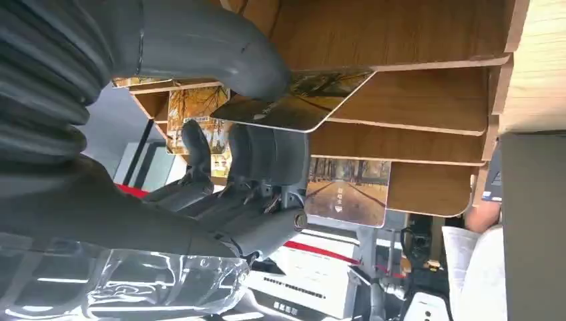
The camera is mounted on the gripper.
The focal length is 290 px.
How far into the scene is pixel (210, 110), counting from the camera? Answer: 17 centimeters
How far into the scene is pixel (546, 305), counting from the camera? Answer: 20 centimeters
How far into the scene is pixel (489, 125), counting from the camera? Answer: 11 centimeters
